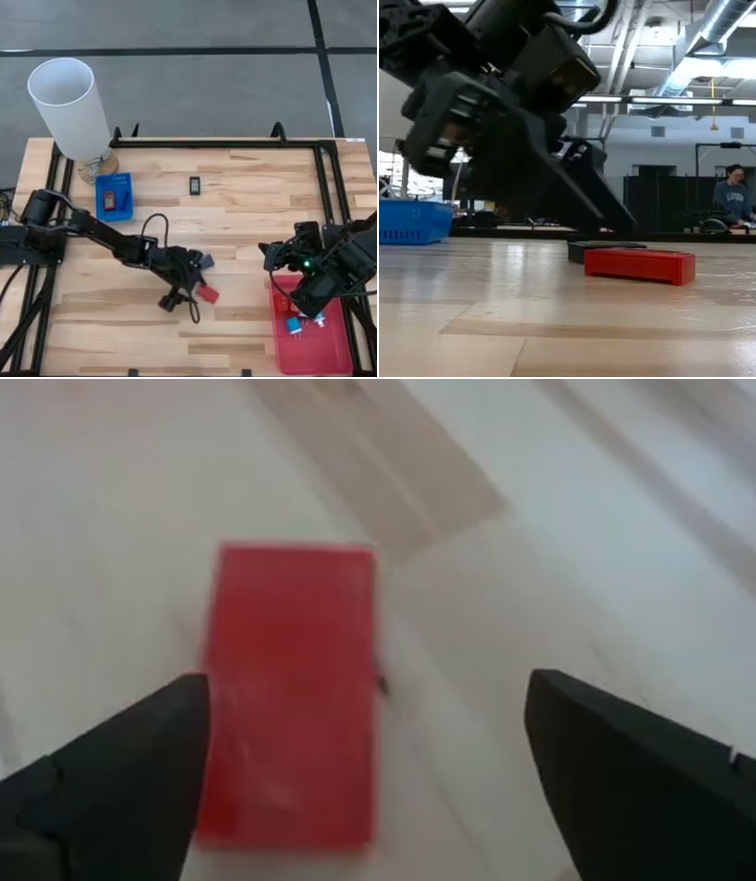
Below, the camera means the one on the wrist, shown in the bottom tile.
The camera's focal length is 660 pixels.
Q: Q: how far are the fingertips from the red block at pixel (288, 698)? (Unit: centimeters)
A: 2.3 cm in a straight line.
